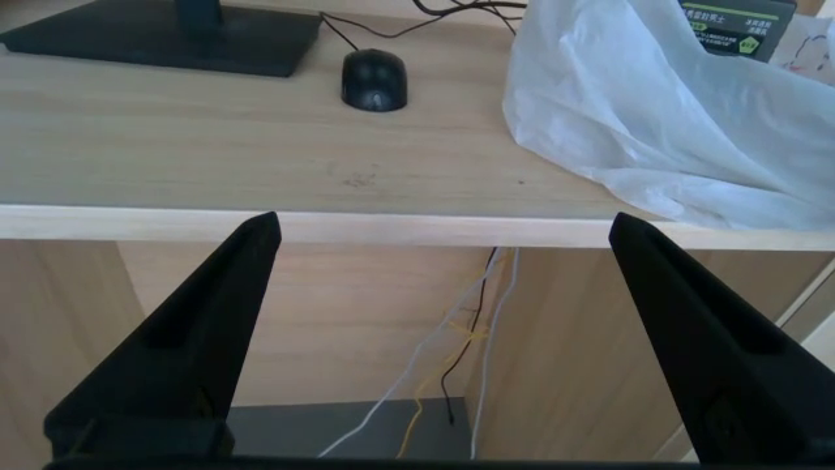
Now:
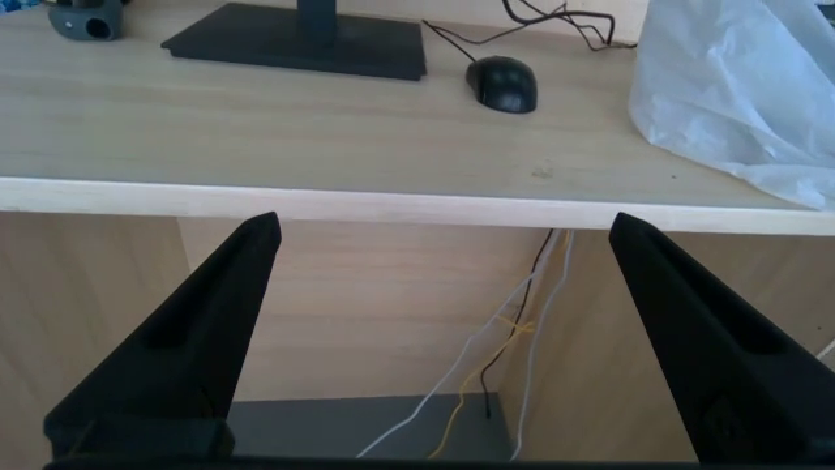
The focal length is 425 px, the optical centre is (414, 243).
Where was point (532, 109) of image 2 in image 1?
[401, 106]
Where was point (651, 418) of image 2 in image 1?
[587, 431]
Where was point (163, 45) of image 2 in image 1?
[1, 37]
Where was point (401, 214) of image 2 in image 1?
[169, 230]
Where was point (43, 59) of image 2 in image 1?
out of view
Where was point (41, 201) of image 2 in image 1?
out of view
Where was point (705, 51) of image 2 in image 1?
[558, 39]
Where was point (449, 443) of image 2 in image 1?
[410, 445]
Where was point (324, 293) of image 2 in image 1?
[268, 296]
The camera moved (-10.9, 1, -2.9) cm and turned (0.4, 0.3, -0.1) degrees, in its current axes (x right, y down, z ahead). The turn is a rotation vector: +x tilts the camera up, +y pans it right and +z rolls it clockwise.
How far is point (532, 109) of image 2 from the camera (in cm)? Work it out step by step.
Same point in image 1: (401, 106)
Lens distortion: small
Corrected for the turn = (401, 106) rotated by (-0.4, -0.3, 0.1) degrees = (399, 109)
Shift in x = 399 − 532 = -133 px
Pixels from centre = 399 − 414 = -15 px
Depth = (focal length × move right − pixels from centre × move ahead) / shift = (425 × (-10.9) − (-15) × (-2.9)) / (-133) = (-4632.5 − 43.5) / (-133) = -4676 / (-133) = 35.2 cm
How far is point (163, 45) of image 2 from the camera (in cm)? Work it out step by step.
Same point in image 1: (1, 37)
Lens distortion: small
Corrected for the turn = (1, 37) rotated by (-0.4, -0.3, 0.1) degrees = (-2, 39)
Shift in x = -2 − 163 = -165 px
Pixels from centre = -2 − 414 = -416 px
Depth = (focal length × move right − pixels from centre × move ahead) / shift = (425 × (-10.9) − (-416) × (-2.9)) / (-165) = (-4632.5 − 1206.4) / (-165) = -5838.9 / (-165) = 35.4 cm
